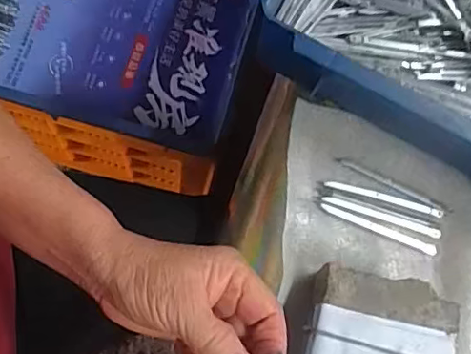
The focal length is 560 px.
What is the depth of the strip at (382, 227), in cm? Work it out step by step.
Opposite edges: (320, 210), (440, 228)
True span ≈ 9.1 cm
Span in the image = √((440 - 320)² + (228 - 210)²) = 121 px
Depth = focal length · true span / span in the image = 560 · 9.1 / 121 = 42.1 cm
